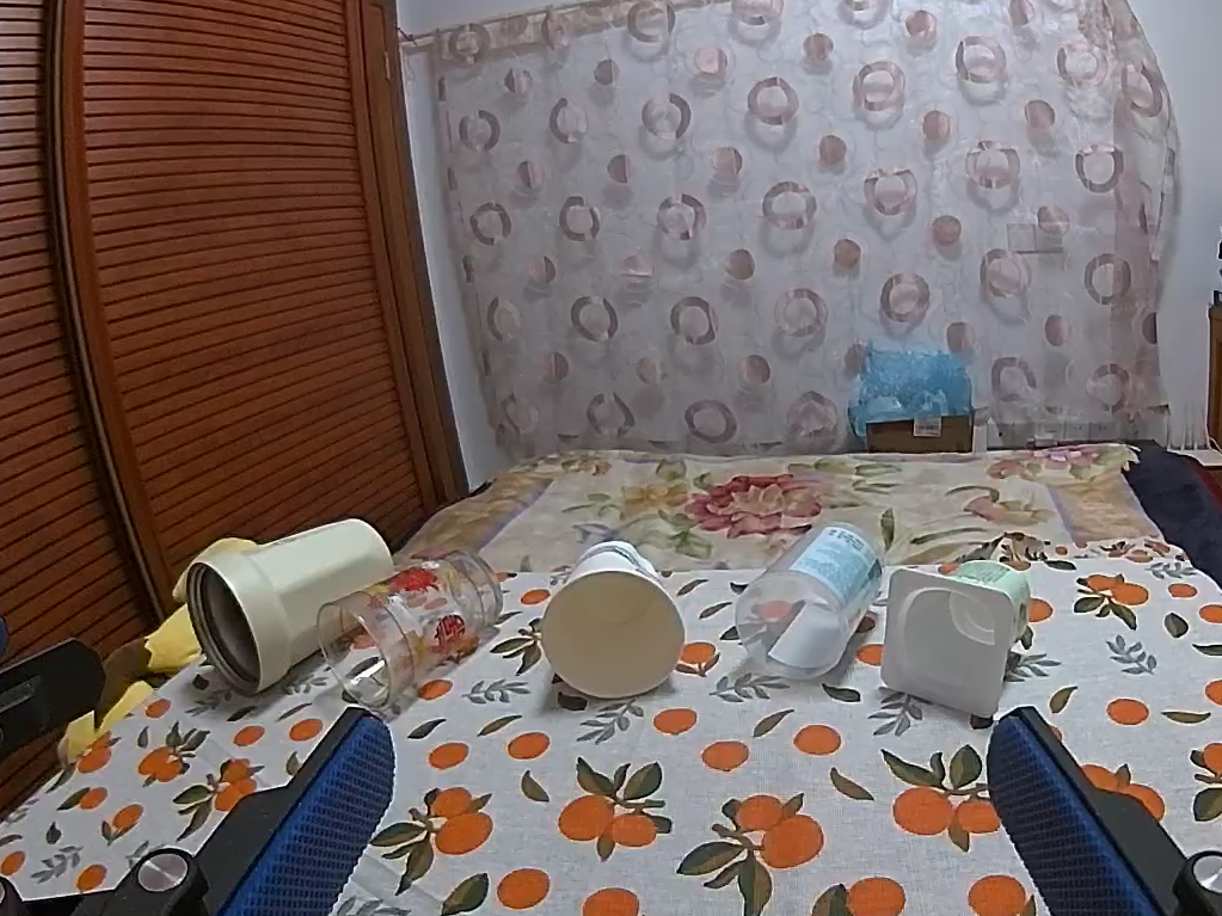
Distance to the camera of the wooden wardrobe at 86,302, compared with the paper cup at 611,626: farther.
In order to be centred horizontally, the wooden wardrobe at 86,302 would have to be shifted to the right.
In the frame, the paper cup at 611,626 relative to the wooden wardrobe at 86,302 is on the right.
